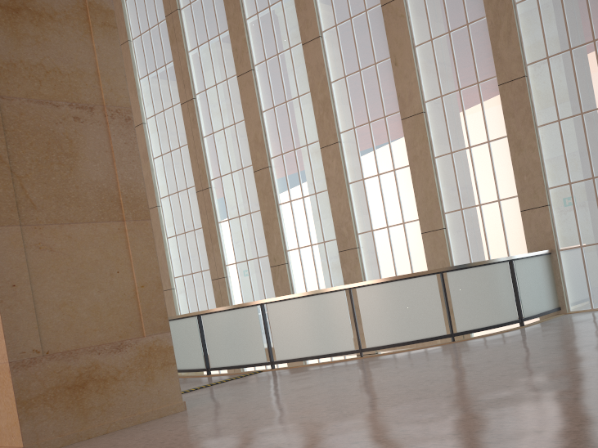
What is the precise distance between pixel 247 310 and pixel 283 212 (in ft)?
26.5

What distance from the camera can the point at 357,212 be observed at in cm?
2364

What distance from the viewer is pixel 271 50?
85.1 ft

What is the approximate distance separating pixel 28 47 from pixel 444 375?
8.66m

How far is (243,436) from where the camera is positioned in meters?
9.21

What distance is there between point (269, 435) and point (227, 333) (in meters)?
9.87

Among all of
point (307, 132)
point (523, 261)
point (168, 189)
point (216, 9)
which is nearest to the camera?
point (523, 261)

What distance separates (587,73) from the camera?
1854 cm

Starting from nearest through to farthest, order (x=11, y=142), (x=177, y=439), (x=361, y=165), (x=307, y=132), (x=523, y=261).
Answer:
(x=177, y=439), (x=11, y=142), (x=523, y=261), (x=361, y=165), (x=307, y=132)

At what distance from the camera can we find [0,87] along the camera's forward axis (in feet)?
38.8

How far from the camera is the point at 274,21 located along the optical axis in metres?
25.8

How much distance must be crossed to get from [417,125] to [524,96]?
342 centimetres

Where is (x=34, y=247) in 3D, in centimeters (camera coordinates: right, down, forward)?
(-418, 38, 1163)

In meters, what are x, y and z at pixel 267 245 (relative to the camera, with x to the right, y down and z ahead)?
(-1.12, 0.79, 26.26)

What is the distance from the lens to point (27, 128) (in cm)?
1200

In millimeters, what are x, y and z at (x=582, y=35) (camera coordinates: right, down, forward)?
(7180, -4763, 18619)

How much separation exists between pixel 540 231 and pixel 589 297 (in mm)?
2171

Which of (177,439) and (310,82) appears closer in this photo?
(177,439)

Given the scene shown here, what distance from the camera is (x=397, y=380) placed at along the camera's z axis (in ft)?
39.1

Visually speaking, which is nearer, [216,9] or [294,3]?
[294,3]

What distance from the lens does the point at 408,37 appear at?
21945 mm

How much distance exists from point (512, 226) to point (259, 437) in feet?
42.9

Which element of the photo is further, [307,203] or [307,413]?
[307,203]
